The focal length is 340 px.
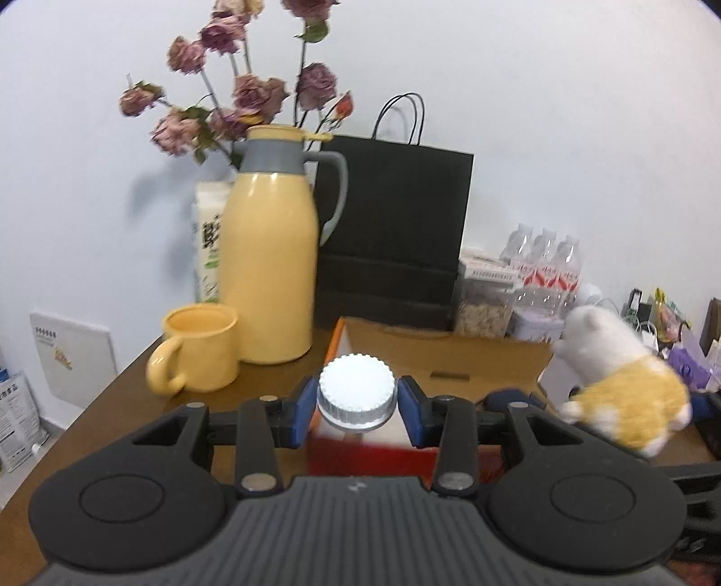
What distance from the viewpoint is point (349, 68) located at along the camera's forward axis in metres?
0.542

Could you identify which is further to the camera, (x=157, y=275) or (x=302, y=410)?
(x=157, y=275)

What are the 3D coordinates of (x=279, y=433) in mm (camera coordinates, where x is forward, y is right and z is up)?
(97, -25, -41)

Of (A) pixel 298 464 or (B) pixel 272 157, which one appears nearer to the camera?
(A) pixel 298 464

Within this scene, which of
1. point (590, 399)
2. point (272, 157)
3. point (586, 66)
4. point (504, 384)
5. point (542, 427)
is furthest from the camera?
point (586, 66)

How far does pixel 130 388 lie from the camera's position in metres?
0.337

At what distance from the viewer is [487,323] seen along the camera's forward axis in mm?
566

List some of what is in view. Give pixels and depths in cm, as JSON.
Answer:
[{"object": "yellow mug", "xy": [203, 347], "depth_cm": 34.6}, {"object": "black paper bag", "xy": [397, 235], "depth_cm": 54.1}, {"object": "yellow thermos", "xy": [271, 271], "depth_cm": 40.7}, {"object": "toy", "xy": [622, 383], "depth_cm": 13.9}, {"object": "open cardboard box", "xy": [451, 356], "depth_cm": 43.0}, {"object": "bottle", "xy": [356, 388], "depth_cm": 13.1}]

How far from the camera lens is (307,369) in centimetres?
44.6

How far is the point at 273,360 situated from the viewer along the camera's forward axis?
17.34 inches

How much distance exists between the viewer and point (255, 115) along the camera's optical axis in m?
0.394

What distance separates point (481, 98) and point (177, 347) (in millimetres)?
678

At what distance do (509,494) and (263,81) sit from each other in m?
0.496

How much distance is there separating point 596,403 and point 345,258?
45.8 cm

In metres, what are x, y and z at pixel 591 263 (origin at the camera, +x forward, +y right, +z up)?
(0.660, 0.556, 0.092)

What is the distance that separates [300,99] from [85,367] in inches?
37.92

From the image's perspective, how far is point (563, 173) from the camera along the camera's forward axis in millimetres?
596

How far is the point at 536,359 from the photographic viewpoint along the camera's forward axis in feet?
1.403
